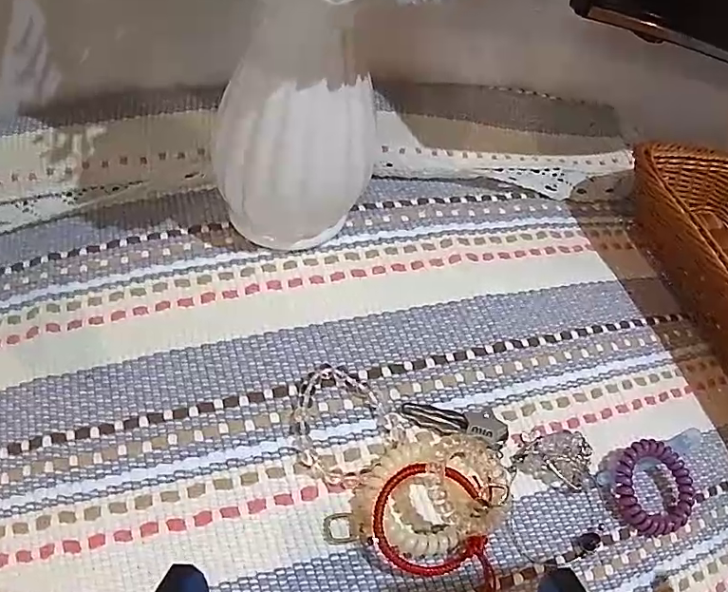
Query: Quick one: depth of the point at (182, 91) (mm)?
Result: about 383 mm
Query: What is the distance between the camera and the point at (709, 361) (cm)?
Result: about 36 cm
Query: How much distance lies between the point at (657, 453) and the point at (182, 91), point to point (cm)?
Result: about 38 cm
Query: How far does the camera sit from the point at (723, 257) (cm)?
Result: about 33 cm
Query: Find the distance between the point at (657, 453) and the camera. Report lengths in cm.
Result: about 29 cm
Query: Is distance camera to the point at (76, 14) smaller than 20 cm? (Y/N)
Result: N
